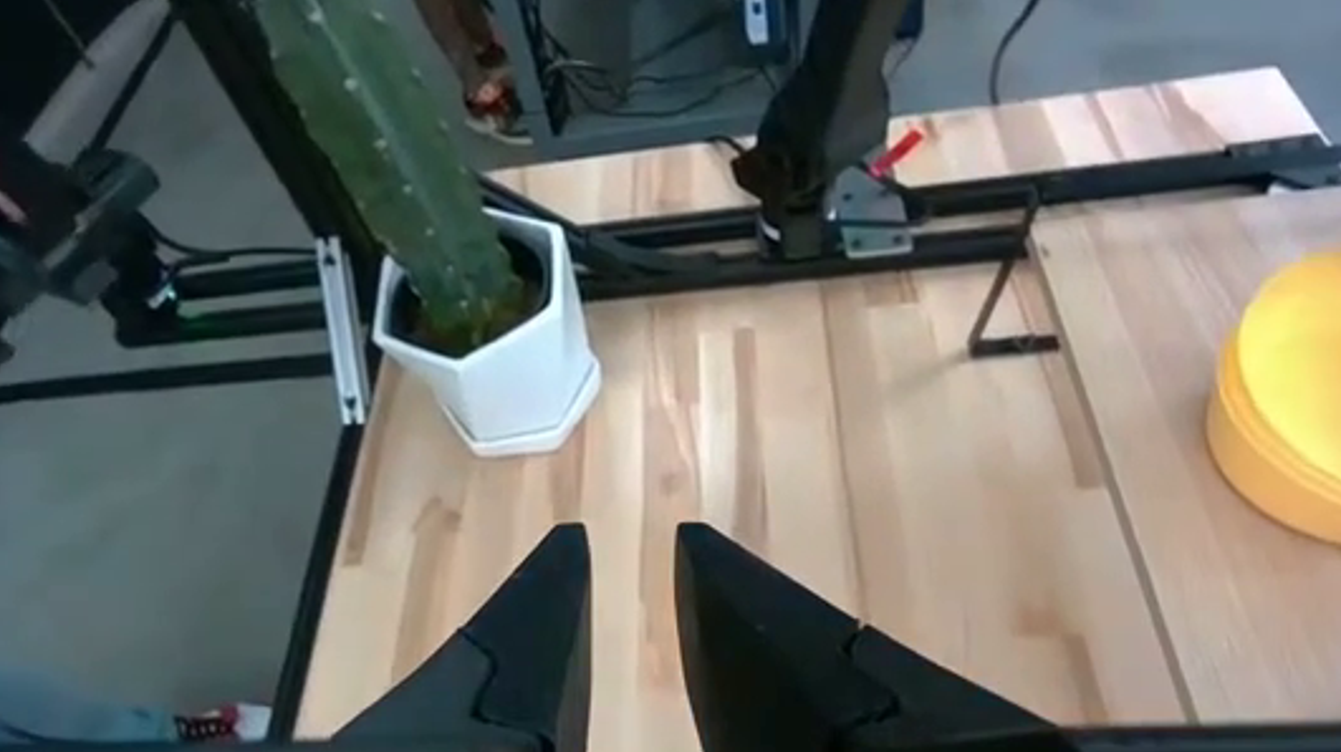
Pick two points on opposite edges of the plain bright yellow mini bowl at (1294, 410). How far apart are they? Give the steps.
Actual span ~ 11.1 cm
Edges: (1294, 266), (1294, 528)
Apparent span = 528 - 266 = 262 px
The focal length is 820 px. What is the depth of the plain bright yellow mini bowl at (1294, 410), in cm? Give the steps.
Depth = focal length * actual span / apparent span = 820 * 11.1 / 262 = 34.7 cm
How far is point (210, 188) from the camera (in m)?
2.361
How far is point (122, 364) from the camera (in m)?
2.028
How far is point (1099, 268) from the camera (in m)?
0.434
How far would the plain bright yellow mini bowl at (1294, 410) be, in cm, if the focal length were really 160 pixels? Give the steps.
Depth = focal length * actual span / apparent span = 160 * 11.1 / 262 = 6.8 cm
